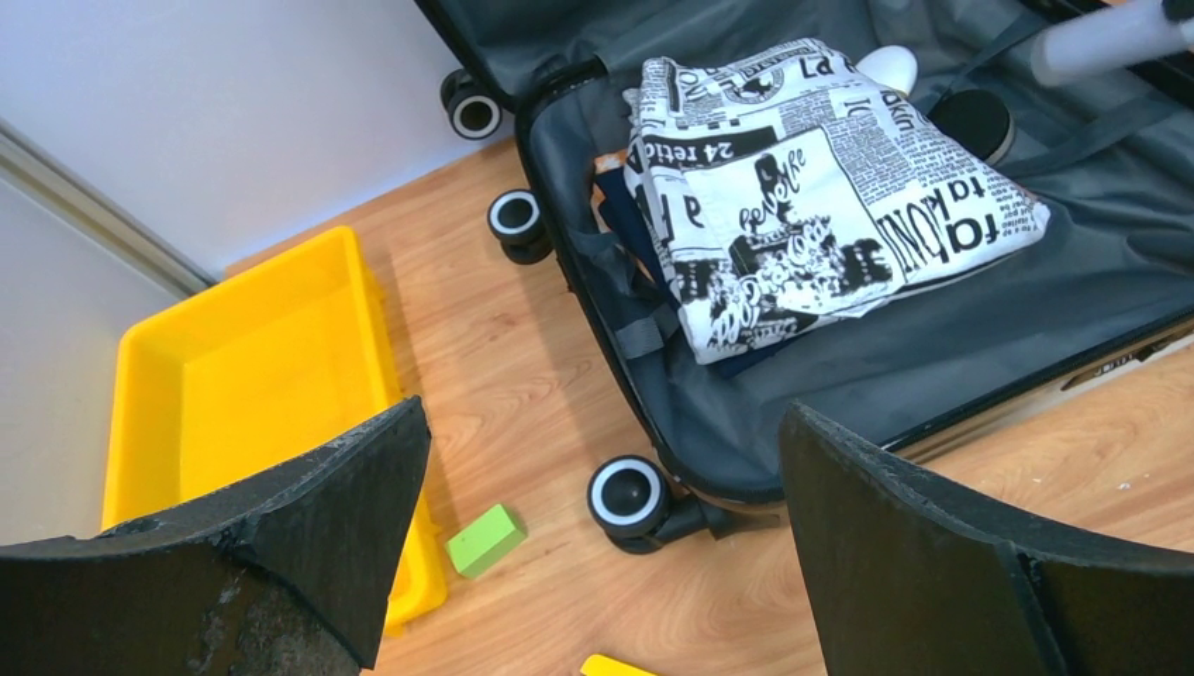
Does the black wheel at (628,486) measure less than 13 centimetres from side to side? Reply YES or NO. YES.
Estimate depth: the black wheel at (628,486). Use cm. It's roughly 39.3 centimetres from the lens.
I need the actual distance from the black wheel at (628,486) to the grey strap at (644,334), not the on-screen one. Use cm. Just about 9.9 centimetres.
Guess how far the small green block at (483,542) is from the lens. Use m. About 0.423 metres.
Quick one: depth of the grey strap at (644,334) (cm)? The camera is 39.2 centimetres from the grey strap at (644,334).
